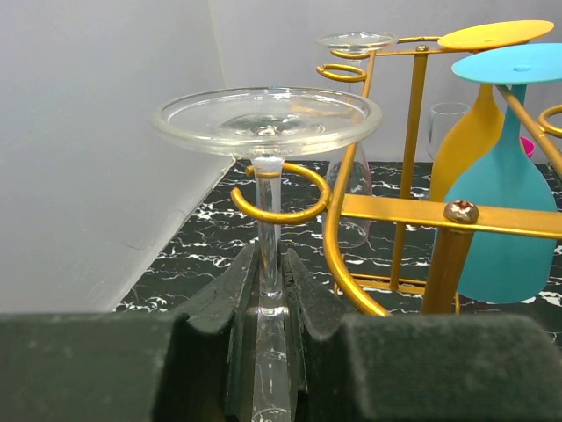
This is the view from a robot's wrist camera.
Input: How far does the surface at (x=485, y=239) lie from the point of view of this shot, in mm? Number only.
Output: 240
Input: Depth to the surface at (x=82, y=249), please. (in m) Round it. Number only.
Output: 0.52
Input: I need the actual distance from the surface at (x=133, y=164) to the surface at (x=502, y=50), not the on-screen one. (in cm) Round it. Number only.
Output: 57
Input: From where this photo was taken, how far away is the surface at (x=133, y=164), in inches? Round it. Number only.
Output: 24
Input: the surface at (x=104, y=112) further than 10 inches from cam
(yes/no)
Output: yes
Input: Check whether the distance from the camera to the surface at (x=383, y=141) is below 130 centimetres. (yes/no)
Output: yes
